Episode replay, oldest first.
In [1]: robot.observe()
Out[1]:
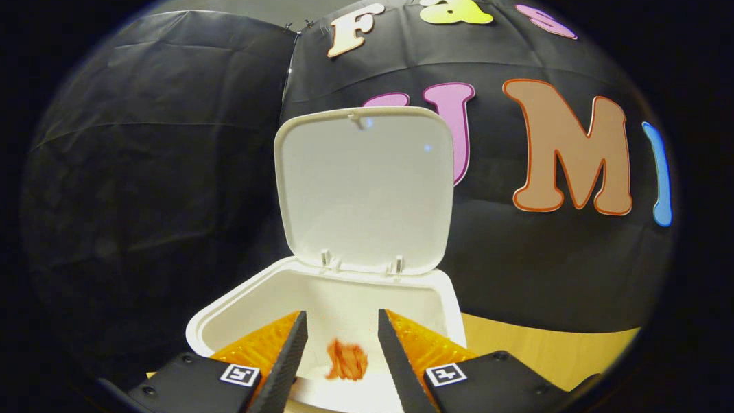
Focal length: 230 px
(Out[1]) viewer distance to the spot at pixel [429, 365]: 7.1 centimetres.
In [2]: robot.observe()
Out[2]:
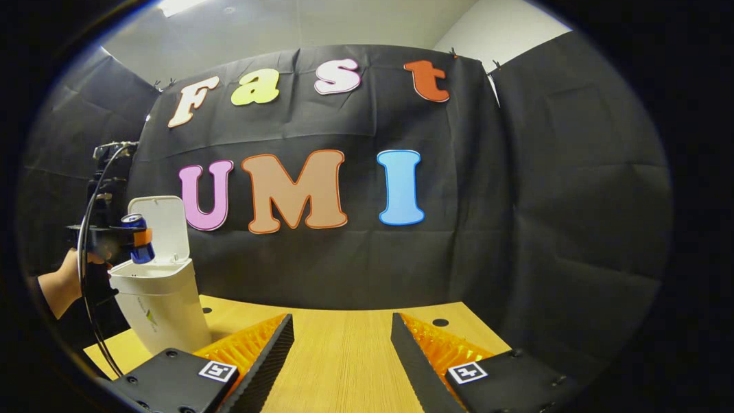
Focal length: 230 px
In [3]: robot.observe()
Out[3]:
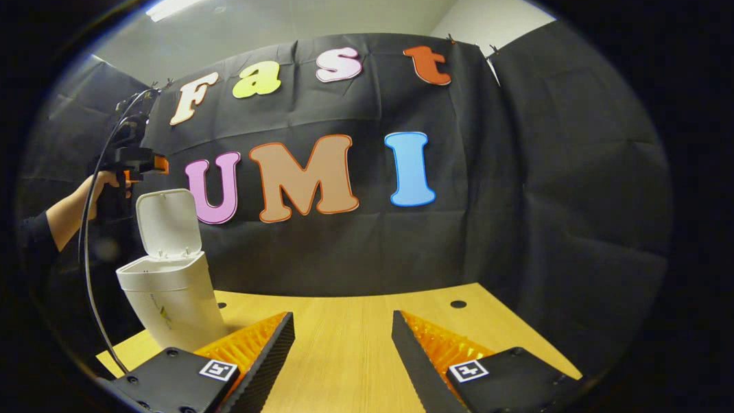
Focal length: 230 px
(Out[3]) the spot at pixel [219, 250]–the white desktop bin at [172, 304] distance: 50.1 centimetres.
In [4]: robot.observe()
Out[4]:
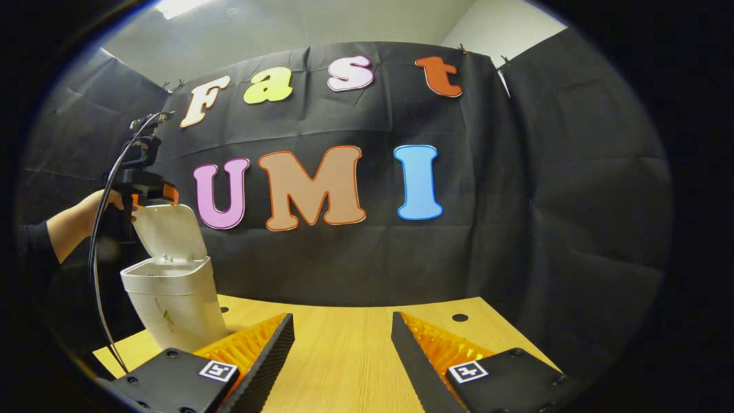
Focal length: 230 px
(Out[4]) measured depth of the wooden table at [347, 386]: 31.0 centimetres.
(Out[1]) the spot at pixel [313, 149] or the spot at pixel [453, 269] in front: The spot at pixel [313, 149].
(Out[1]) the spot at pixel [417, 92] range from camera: 49.3 centimetres.
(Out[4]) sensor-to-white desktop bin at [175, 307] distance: 26.6 centimetres.
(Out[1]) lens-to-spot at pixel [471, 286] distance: 48.2 centimetres.
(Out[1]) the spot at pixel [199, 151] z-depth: 58.5 centimetres.
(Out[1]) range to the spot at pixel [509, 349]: 31.0 centimetres.
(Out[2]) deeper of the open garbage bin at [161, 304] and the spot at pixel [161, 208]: The spot at pixel [161, 208].
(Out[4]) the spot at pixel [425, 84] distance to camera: 76.7 centimetres.
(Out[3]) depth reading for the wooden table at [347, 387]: 28.9 centimetres.
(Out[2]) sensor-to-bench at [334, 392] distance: 29.4 centimetres.
